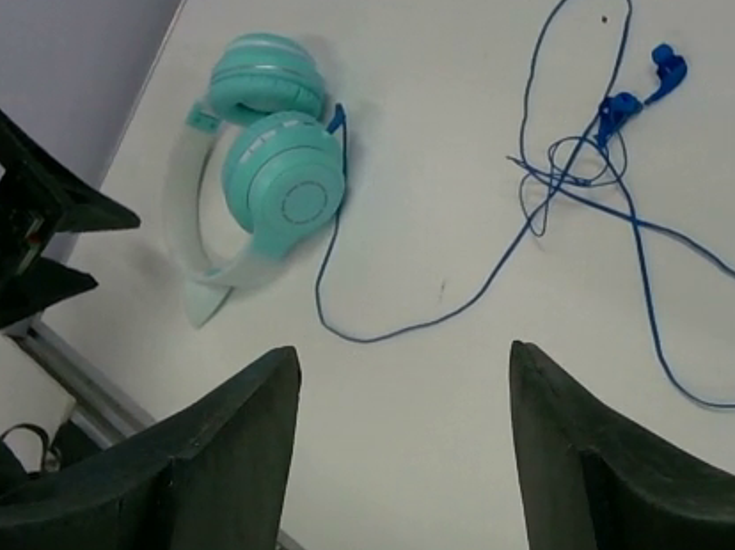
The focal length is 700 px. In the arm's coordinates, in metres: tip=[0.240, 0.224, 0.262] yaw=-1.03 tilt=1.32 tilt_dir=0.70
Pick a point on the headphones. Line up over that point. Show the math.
Headphones: pixel (274, 167)
Where the gripper would land: (692, 467)
Gap right in the picture ~ -0.211 m
Gap up in the picture ~ 0.196 m
Picture right, in the arm's axes = (cos(yaw), sin(yaw)) = (cos(-1.03), sin(-1.03)) = (0.515, -0.857)
Picture up, in the arm's axes = (-sin(yaw), cos(yaw)) = (0.857, 0.515)
Move = gap right * picture right + gap up * picture up = -0.211 * (0.515, -0.857) + 0.196 * (0.857, 0.515) = (0.059, 0.282) m
Target = tip + move = (0.240, 0.224) + (0.059, 0.282) = (0.299, 0.506) m
Distance to move = sqrt(0.059**2 + 0.282**2) = 0.288 m
Lined up before the move (within 0.02 m)? 0.288 >= 0.02, so no
